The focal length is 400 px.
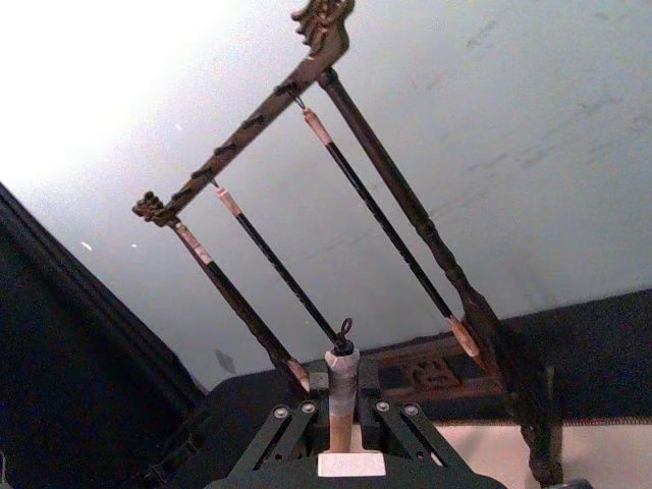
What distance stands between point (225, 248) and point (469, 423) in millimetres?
460

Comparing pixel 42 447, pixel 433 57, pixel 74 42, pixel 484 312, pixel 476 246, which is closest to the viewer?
pixel 484 312

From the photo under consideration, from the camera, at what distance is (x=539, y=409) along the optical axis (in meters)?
0.305

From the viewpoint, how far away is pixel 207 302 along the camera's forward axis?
2.673ft

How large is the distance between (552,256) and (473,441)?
20.4 centimetres

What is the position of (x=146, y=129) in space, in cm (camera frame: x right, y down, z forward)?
(-27.3, -17.7, 61.4)

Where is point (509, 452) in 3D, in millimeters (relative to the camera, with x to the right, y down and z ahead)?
(155, 173, 331)

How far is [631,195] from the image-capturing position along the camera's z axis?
1.157 ft

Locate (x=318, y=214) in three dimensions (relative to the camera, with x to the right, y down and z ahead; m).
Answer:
(-0.007, -0.041, 0.544)

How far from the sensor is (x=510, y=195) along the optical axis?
404 millimetres

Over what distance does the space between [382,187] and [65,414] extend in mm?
890

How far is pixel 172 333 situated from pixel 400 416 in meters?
0.951

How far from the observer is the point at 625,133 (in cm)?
33.1

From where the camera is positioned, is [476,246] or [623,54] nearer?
[623,54]

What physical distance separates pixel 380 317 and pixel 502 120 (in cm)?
32.7

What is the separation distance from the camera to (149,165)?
0.660m

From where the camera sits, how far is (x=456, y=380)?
345mm

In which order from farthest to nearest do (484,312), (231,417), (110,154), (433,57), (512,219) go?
(231,417) → (110,154) → (512,219) → (433,57) → (484,312)

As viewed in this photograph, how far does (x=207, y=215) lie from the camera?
2.156 feet

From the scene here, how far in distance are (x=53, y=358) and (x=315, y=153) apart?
0.830 meters

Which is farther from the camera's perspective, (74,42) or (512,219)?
(74,42)

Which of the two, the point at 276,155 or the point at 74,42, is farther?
the point at 74,42

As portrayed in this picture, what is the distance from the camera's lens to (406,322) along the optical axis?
0.573 metres
